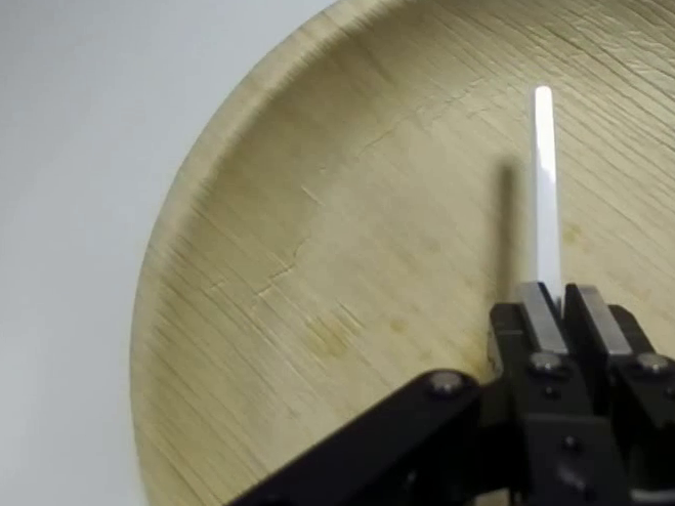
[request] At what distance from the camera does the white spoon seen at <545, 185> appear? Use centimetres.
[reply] around 19.2 centimeters
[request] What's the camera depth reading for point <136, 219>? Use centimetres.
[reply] around 25.5 centimeters
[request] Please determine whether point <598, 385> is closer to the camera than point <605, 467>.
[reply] no
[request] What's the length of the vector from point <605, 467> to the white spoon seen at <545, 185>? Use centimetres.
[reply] around 11.0 centimeters
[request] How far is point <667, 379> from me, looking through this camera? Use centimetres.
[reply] around 12.1 centimeters
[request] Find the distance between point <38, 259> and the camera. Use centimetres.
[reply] around 26.4 centimeters
